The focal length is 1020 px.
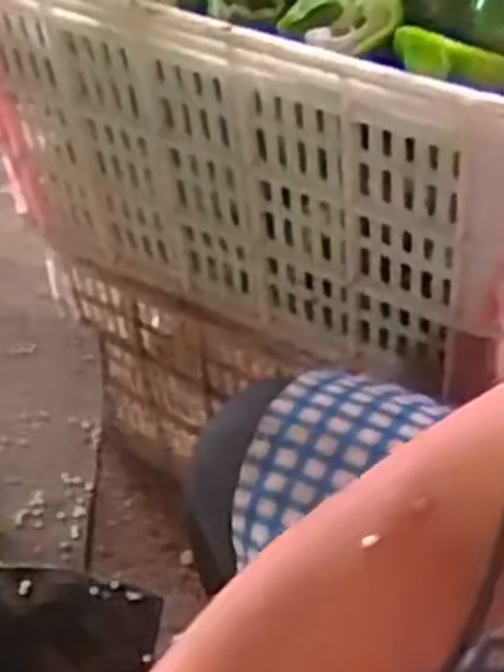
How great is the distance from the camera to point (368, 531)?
0.39m

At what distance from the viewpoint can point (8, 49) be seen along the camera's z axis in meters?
0.77

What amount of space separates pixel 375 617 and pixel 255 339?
18.87 inches

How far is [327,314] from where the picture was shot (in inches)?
30.99

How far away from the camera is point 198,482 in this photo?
0.62 m

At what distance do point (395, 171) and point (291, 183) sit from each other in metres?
0.09

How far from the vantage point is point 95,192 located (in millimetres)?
829

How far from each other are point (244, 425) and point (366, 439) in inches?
3.62

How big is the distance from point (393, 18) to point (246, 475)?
303 mm

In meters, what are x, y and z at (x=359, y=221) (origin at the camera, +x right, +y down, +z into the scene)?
(0.074, -0.079, 0.705)

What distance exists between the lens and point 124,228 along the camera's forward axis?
85.5 centimetres

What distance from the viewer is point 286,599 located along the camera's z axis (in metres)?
0.40

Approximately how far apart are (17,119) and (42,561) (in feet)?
1.23

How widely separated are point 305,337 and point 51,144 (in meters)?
0.26

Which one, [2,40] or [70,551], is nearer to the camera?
[70,551]

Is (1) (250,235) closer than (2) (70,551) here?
No

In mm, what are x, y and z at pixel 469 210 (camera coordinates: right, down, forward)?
(135, -78, 637)

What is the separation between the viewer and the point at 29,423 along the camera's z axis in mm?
721

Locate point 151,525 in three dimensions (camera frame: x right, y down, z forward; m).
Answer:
(-0.106, 0.201, 1.070)

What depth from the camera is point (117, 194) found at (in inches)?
32.15
